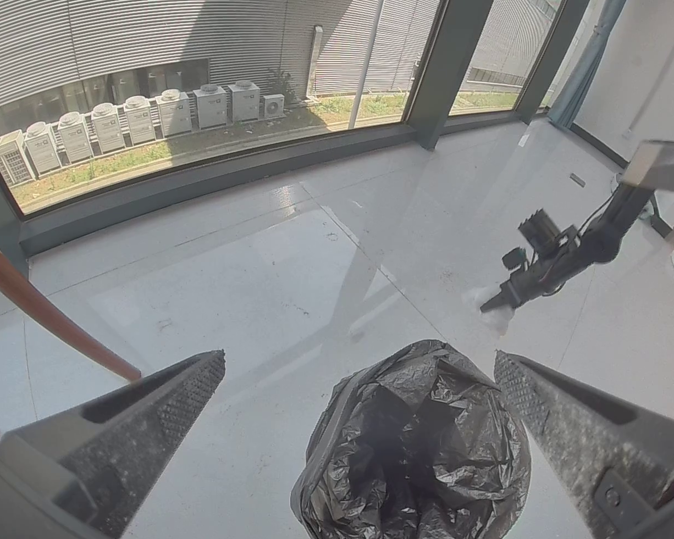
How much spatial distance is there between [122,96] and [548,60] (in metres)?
2.506

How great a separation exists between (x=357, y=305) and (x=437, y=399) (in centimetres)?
38.2

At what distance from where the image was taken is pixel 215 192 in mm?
775

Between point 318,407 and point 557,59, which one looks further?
point 557,59

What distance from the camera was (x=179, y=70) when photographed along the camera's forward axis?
0.504 meters

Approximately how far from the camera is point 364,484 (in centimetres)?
25.5

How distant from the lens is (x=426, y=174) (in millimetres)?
1071

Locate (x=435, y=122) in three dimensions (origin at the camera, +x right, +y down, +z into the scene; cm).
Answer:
(40.3, -58.8, 102.6)

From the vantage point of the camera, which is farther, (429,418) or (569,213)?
(569,213)

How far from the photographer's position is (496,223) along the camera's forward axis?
964 millimetres

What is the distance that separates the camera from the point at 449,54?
82.1 centimetres

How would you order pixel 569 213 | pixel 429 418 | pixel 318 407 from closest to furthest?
1. pixel 429 418
2. pixel 318 407
3. pixel 569 213

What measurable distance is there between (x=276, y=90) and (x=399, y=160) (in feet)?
1.953

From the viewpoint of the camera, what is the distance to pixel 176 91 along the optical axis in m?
0.539

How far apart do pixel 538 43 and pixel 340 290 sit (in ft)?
7.062

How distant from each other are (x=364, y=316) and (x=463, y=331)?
0.825 feet

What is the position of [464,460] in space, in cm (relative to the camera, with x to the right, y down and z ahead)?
(13.0, 20.7, 26.5)

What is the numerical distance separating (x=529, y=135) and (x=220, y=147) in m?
2.120

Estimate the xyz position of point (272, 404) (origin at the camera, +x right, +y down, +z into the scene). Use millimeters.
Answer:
(-114, 243, 497)

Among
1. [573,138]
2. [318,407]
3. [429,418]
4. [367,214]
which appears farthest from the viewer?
[573,138]

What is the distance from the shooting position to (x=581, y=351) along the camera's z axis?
67.3 centimetres

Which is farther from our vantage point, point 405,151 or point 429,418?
point 405,151

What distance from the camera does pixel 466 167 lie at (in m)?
1.184
